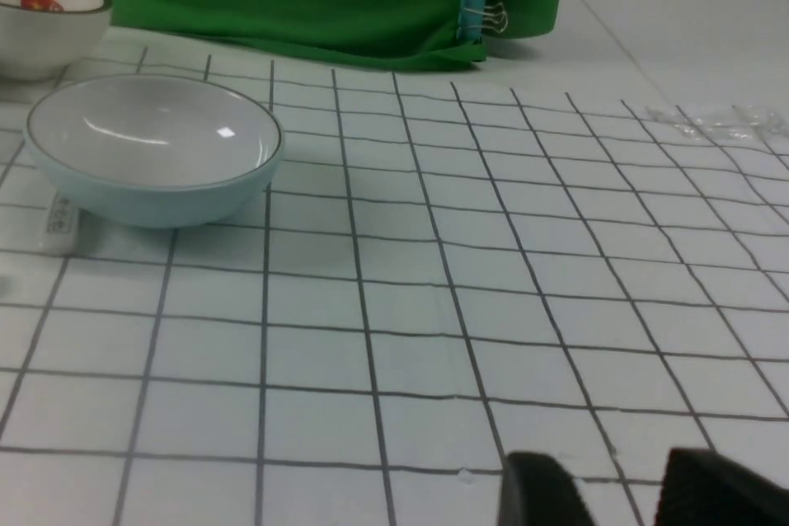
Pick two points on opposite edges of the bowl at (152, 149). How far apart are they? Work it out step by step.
Actual size ≈ 12.3 cm
Edge pixels: (26, 145), (283, 157)
Size in pixels = √((283 − 26)² + (157 − 145)²) = 257 px
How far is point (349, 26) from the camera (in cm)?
59.6
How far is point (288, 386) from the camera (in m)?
0.312
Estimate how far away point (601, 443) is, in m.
0.314
